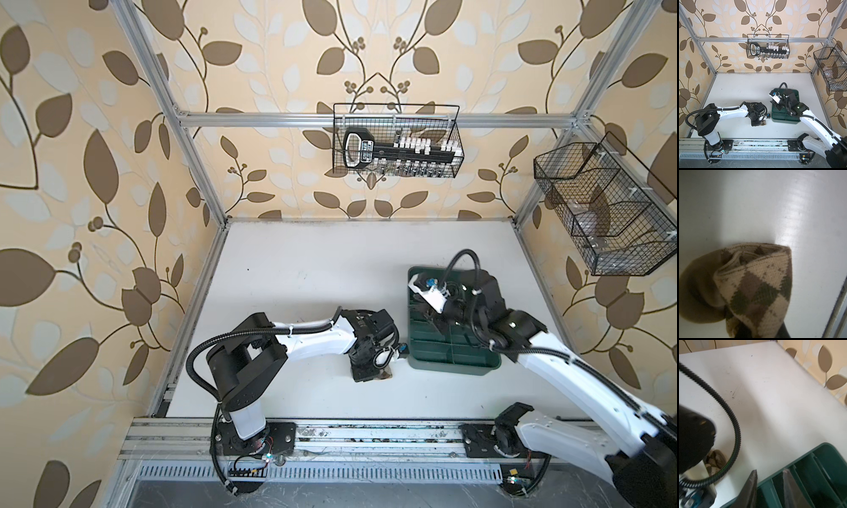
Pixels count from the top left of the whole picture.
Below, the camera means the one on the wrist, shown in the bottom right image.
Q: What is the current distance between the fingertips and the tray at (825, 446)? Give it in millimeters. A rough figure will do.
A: It's 220 mm.
